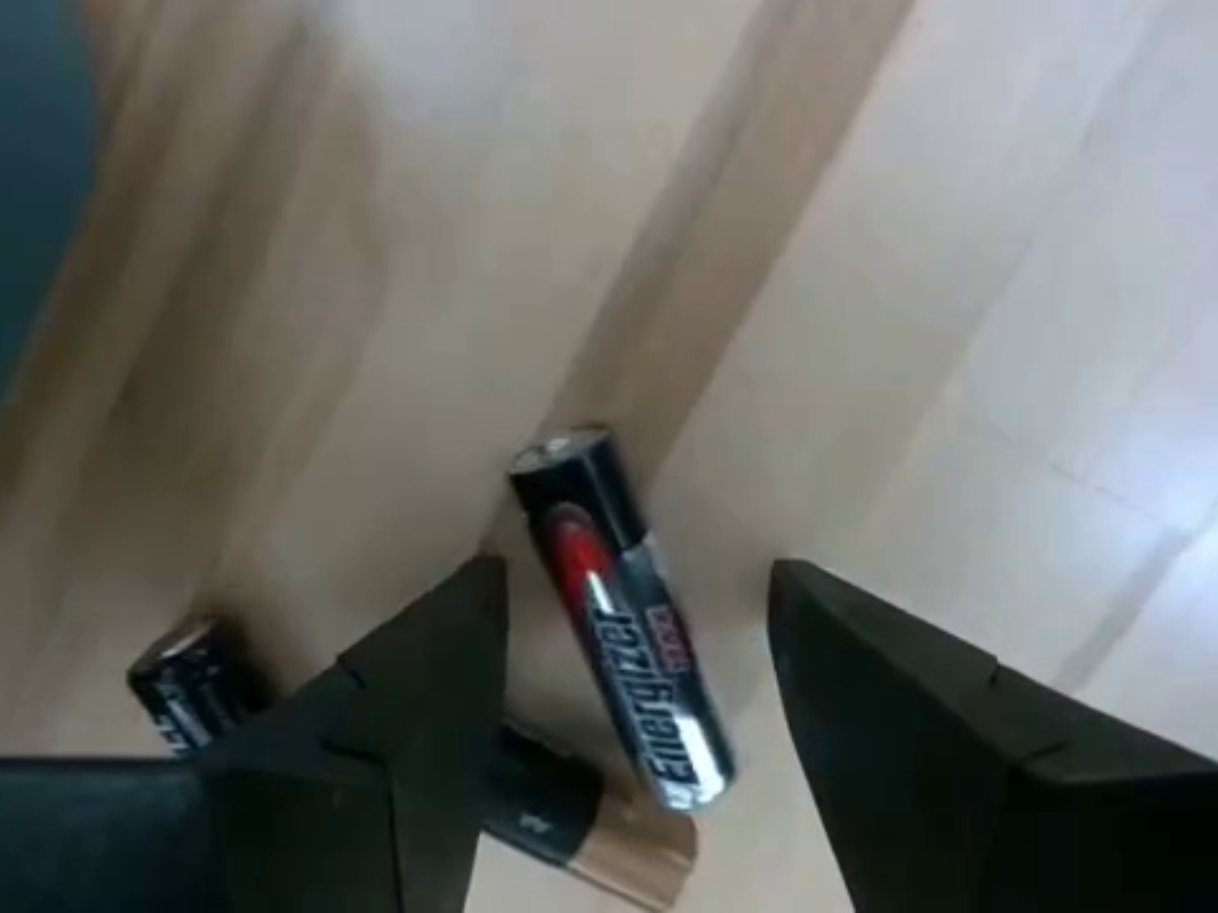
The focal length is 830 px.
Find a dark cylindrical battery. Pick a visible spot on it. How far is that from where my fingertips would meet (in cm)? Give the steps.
Where the fingertips would meet: at (635, 609), depth ~ 11.0 cm
Dark cylindrical battery: at (592, 541), depth ~ 10.2 cm
Ahead = object depth - fingertip depth = 10.2 - 11.0 = -0.8 cm
Right of the fingertips ~ -0.6 cm
Down from the fingertips ~ -1.0 cm
Distance = sqrt(ahead**2 + right**2 + down**2) = sqrt((-0.8)**2 + (-0.6)**2 + (-1.0)**2) = 1.4 cm
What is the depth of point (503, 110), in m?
0.096
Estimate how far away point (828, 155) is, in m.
0.099
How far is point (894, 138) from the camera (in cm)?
9.9
